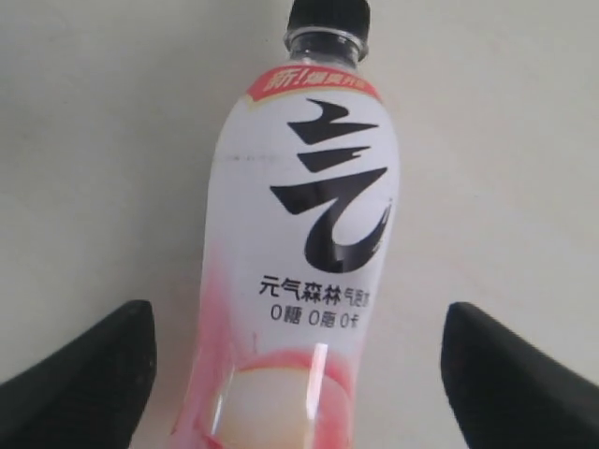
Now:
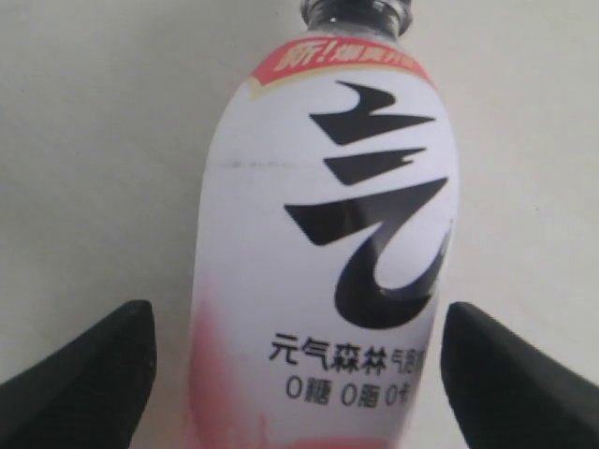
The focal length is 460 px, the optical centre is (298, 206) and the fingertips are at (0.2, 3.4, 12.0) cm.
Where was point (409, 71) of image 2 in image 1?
[361, 91]
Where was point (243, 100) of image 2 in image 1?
[241, 111]
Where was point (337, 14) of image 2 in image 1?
[310, 47]
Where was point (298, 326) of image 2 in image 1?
[279, 270]
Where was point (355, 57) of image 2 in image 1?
[321, 81]
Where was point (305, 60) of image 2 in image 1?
[285, 83]
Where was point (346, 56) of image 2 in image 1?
[315, 80]
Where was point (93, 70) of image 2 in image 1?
[121, 86]
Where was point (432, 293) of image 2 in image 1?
[376, 250]
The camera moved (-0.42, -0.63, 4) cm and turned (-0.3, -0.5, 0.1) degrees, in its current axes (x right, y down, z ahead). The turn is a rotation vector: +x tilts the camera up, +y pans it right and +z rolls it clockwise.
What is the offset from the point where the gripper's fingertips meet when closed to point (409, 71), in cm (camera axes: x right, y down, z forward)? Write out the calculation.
In image 1: (361, 91)
Lens distortion: small
With the camera's turn undone = (361, 91) rotated by (0.3, 0.5, -0.1) degrees = (365, 88)
Parallax in x = 365 − 409 = -44 px
Pixels from centre = 365 − 298 = 67 px
Depth = (focal length × move right − pixels from centre × move ahead) / parallax = (460 × (-0.42) − 67 × 4) / (-44) = (-193.2 − 268) / (-44) = -461.2 / (-44) = 10.5 cm
Right of the camera = (x − centre x) × depth / focal length = (409 − 298) × 10.5 / 460 = 2.5 cm
Down from the camera = (y − centre y) × depth / focal length = (71 − 206) × 10.5 / 460 = -3.1 cm
From the fingertips = (right, down, depth) − fingertips = (2.5, -3.1, 10.5) − (0.2, 3.4, 12.0) = (2.3, -6.5, -1.5) cm
Is that point where the fingertips would close? no
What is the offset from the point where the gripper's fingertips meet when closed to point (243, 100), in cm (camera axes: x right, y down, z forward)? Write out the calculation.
In image 1: (241, 111)
Lens distortion: small, but the shift is too small to rely on once the turn is undone
Estimated depth ≈ 10.5 cm
Right of the camera = (x − centre x) × depth / focal length = (243 − 298) × 10.5 / 460 = -1.3 cm
Down from the camera = (y − centre y) × depth / focal length = (100 − 206) × 10.5 / 460 = -2.4 cm
From the fingertips = (right, down, depth) − fingertips = (-1.3, -2.4, 10.5) − (0.2, 3.4, 12.0) = (-1.5, -5.8, -1.5) cm
Is that point where the fingertips would close? no
